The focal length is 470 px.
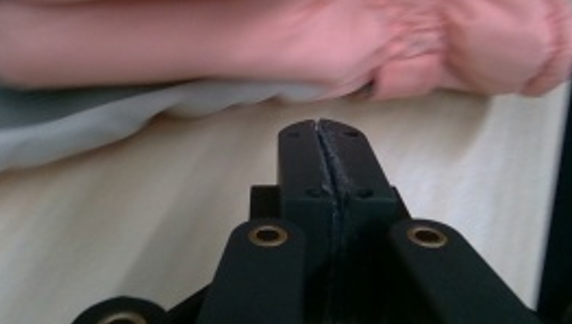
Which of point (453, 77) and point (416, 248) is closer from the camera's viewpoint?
point (416, 248)

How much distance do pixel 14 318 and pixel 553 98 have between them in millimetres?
197

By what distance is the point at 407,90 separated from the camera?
0.150 metres

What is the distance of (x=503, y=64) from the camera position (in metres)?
0.140

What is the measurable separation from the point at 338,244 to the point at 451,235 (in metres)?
0.019

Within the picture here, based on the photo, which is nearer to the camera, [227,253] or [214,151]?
[227,253]

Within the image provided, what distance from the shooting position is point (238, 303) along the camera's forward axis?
0.060m

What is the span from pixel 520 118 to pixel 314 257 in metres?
0.132

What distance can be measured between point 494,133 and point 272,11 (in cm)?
9.9

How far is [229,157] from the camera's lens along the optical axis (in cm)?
15.1

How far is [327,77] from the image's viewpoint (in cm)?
13.2

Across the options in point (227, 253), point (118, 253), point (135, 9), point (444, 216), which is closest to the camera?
point (227, 253)

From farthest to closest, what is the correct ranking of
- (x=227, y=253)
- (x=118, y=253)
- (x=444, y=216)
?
(x=444, y=216) → (x=118, y=253) → (x=227, y=253)

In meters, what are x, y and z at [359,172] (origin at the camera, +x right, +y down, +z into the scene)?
(0.014, 0.002, 0.089)

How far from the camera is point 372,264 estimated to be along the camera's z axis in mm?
82

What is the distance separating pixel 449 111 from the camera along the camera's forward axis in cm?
17.3

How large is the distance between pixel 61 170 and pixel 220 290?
9.8 centimetres

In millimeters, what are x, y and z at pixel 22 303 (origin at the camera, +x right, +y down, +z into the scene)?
(-70, 37, 125)

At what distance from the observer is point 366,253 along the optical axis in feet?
0.269

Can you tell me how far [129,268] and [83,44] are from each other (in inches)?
2.45

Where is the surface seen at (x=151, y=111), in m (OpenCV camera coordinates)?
(-0.037, -0.014, 0.130)

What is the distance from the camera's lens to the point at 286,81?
133mm
